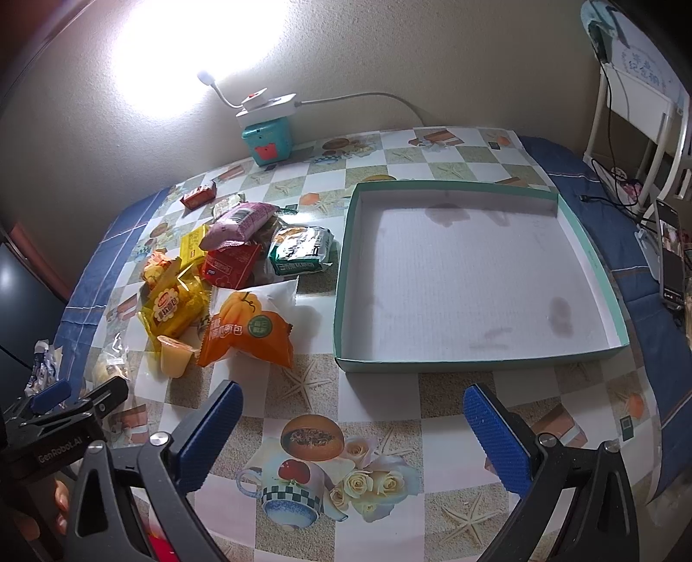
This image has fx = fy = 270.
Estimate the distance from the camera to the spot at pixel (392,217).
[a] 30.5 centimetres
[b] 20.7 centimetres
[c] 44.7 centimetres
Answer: [a] 30.5 centimetres
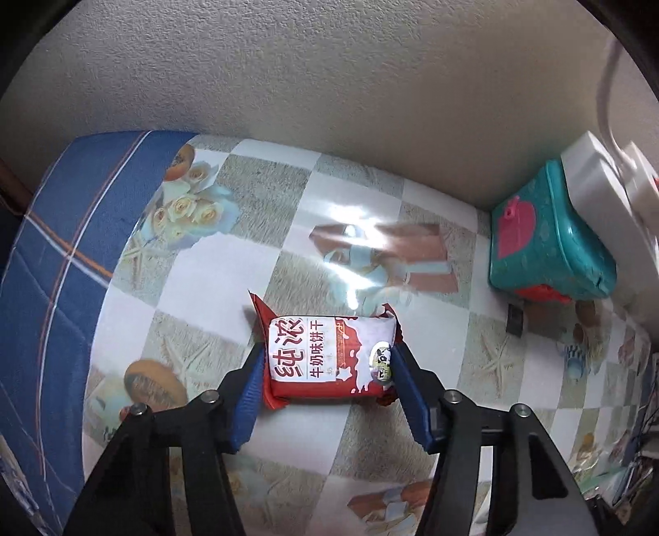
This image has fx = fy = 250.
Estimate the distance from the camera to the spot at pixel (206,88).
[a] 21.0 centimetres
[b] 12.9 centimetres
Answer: [b] 12.9 centimetres
